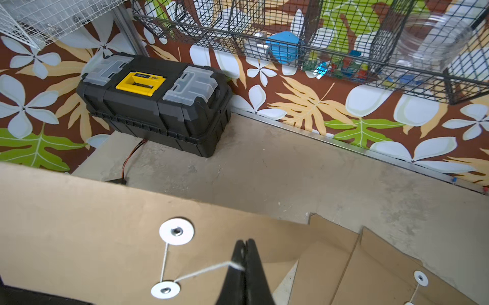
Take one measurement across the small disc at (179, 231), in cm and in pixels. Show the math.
True size ~ 2.5 cm
Edges: (159, 231), (194, 231)
Size in pixels = 194 - 159 = 35 px
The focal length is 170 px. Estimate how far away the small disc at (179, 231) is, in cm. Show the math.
Depth = focal length * true size / size in pixels = 170 * 2.5 / 35 = 12.1 cm
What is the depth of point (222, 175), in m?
0.505
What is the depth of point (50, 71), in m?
0.466
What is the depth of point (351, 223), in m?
0.419
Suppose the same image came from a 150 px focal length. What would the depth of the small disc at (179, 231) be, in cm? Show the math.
Depth = focal length * true size / size in pixels = 150 * 2.5 / 35 = 10.7 cm
